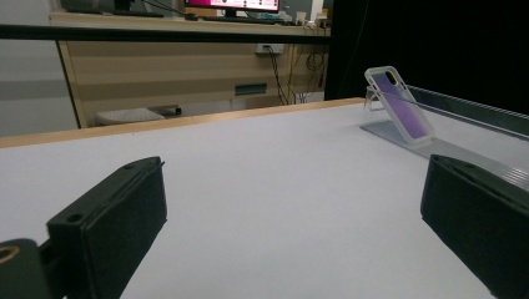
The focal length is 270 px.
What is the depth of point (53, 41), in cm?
106.6
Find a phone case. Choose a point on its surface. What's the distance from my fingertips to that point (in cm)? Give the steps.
Where the fingertips would meet: pixel (289, 165), depth ≈ 11.2 cm
Phone case: pixel (386, 82), depth ≈ 46.2 cm
Forward = object depth - fingertip depth = 46.2 - 11.2 = 35.0 cm
Right of the fingertips ≈ 20.0 cm
Down from the fingertips ≈ -12.0 cm
Total distance = √(forward² + right² + down²) = √(35.0² + 20.0² + (-12.0)²) = 42.1 cm
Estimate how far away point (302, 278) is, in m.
0.193
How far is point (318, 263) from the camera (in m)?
0.206
